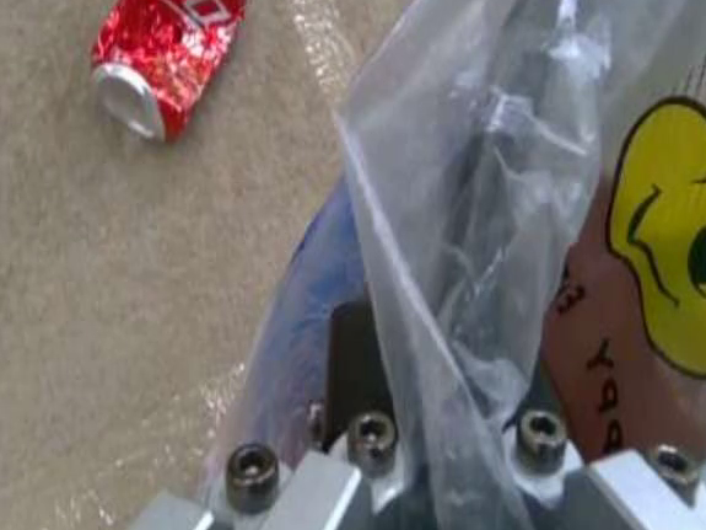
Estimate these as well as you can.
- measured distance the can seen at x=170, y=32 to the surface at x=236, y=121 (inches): 2.6
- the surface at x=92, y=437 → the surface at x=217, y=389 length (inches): 3.1
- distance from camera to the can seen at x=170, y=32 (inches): 17.3
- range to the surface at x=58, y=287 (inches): 15.3
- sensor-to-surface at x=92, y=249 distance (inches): 15.8
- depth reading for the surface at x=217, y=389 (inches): 15.7
